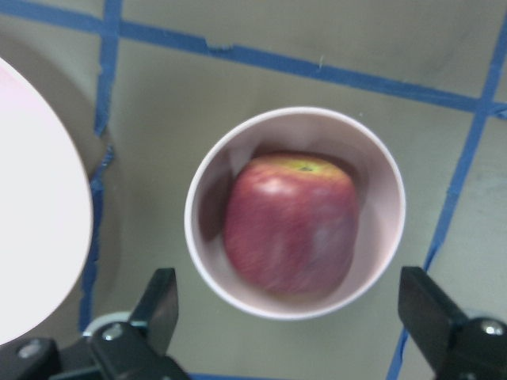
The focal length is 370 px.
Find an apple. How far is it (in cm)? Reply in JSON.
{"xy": [291, 221], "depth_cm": 18.2}
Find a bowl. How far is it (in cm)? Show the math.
Location: (310, 130)
Endpoints: (184, 213), (405, 213)
Size in the image = 405 - 184 = 221 px
Real size ≈ 12.6 cm
Depth = focal length * real size / size in the image = 370 * 12.6 / 221 = 21.1 cm
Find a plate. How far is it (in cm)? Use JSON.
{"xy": [44, 189], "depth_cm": 22.4}
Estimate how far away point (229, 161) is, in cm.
21.3
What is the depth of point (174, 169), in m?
0.236
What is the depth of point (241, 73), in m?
0.225
